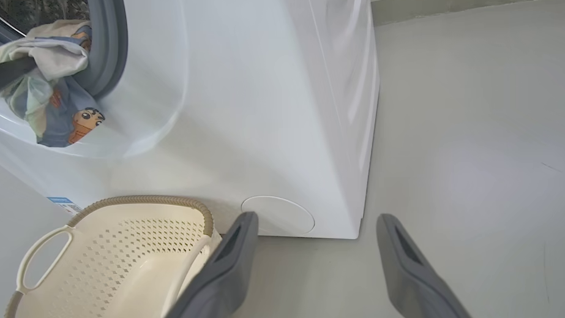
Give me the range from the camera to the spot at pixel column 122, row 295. approximately 50.1 centimeters
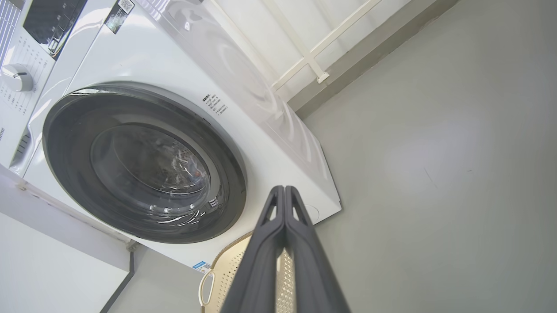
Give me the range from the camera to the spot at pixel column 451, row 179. approximately 47.4 centimeters
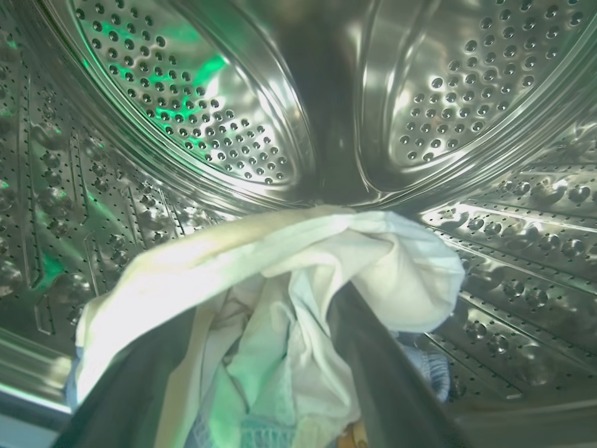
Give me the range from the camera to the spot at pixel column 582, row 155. approximately 24.4 centimeters
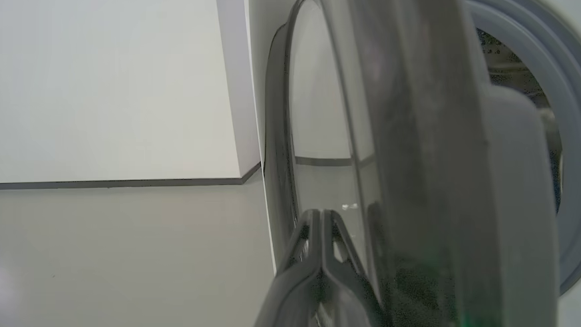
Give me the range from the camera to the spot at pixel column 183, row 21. approximately 136.9 centimeters
